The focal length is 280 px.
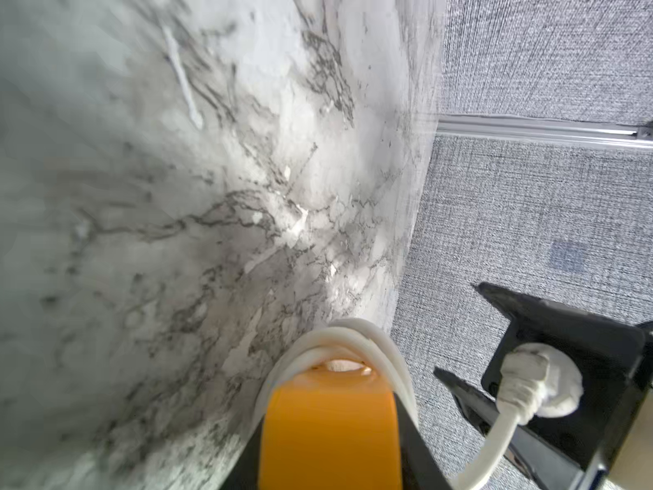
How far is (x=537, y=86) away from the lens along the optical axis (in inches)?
21.96

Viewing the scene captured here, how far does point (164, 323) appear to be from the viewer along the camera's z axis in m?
0.07

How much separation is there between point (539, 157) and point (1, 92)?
86.0cm

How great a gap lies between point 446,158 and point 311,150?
71.1 centimetres

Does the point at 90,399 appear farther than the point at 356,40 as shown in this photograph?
No

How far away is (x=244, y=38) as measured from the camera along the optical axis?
0.08 m

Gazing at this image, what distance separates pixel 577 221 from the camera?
626 mm

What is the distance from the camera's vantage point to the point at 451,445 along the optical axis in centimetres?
66.1

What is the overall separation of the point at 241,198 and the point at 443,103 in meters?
0.74

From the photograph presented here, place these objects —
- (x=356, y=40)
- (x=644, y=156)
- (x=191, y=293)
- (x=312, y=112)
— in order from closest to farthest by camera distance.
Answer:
(x=191, y=293) → (x=312, y=112) → (x=356, y=40) → (x=644, y=156)

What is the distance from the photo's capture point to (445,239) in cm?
71.7

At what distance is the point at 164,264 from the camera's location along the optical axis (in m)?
0.07

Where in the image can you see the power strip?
(328, 447)

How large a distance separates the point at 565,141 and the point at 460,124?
23.4 centimetres

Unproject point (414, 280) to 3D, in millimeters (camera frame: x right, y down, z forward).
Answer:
(235, 89, 732)

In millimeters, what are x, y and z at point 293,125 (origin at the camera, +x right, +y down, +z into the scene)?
(-13, -45, 113)

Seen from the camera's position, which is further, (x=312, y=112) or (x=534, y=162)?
(x=534, y=162)

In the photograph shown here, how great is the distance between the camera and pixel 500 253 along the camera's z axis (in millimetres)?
672
